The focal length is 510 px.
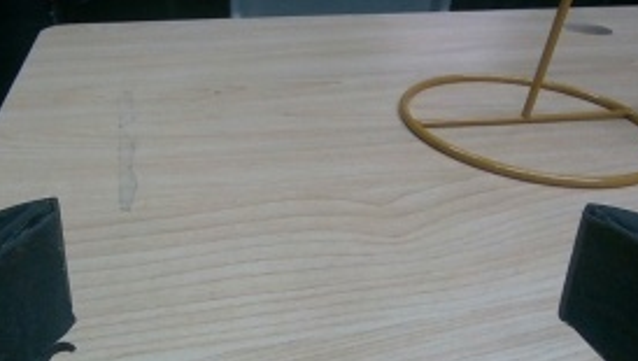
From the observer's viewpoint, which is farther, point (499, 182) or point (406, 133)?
point (406, 133)

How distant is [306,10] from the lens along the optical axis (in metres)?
1.811

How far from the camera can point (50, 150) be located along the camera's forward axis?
0.896 ft

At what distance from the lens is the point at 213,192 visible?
0.248 metres

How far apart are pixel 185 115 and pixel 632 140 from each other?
0.279 m

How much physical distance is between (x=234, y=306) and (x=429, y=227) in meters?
0.100

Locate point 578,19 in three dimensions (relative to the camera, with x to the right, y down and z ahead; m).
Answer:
(0.291, -0.181, 0.609)

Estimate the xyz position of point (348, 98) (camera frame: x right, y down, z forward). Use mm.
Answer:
(19, -57, 363)

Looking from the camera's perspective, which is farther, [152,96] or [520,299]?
[152,96]

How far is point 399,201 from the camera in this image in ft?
0.832

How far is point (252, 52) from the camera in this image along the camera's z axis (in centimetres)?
44.6

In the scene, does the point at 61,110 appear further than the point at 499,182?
Yes

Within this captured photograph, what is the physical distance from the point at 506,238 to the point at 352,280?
0.078 meters

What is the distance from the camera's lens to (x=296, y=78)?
39.4cm

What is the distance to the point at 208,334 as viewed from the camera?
171 millimetres

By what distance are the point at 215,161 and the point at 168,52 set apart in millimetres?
203

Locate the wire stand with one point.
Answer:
(539, 126)

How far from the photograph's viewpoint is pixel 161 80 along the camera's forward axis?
0.375m
